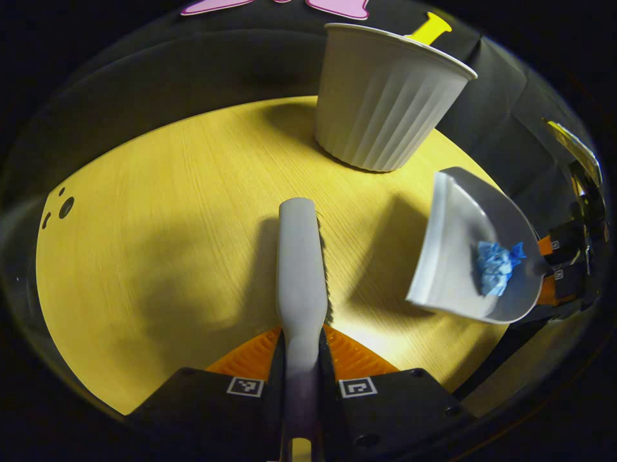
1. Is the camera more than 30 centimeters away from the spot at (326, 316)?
nope
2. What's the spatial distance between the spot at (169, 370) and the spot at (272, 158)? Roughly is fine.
30 centimeters
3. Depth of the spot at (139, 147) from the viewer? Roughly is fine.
24 centimeters
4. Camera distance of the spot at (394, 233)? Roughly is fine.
22 centimeters
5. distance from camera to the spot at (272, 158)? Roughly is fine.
26 centimeters
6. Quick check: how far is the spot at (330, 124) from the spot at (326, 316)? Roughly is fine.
25 centimeters
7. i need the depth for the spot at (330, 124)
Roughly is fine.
24 centimeters
